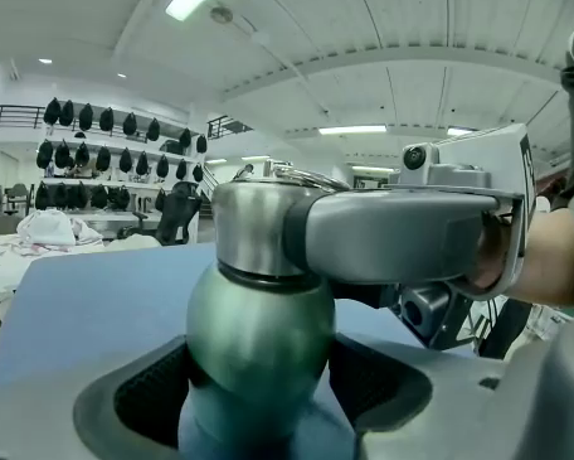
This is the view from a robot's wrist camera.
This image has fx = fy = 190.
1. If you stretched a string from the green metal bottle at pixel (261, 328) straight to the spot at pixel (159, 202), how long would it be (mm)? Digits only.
2381
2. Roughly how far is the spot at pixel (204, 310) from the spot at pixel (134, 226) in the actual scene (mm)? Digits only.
2652
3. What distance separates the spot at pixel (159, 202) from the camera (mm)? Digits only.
1909
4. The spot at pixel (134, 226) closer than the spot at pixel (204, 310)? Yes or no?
no
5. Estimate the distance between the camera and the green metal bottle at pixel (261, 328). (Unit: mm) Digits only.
75
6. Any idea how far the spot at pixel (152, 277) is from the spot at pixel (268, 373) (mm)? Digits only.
268
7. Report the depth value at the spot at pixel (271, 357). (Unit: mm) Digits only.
74
